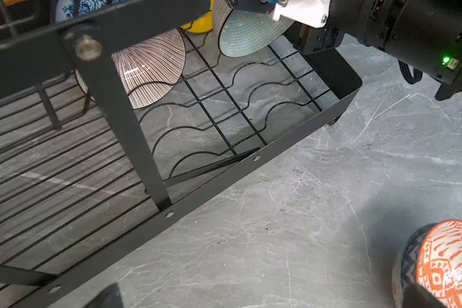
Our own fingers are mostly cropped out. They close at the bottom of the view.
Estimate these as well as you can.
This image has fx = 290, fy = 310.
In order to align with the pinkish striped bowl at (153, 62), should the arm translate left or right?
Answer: Looks like left.
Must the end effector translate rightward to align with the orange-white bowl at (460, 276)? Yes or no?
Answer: yes
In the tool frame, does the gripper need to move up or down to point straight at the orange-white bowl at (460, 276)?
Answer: It's down.
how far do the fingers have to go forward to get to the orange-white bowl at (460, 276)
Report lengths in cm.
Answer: About 14.5 centimeters.
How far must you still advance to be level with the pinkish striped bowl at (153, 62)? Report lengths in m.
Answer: 0.293 meters more.
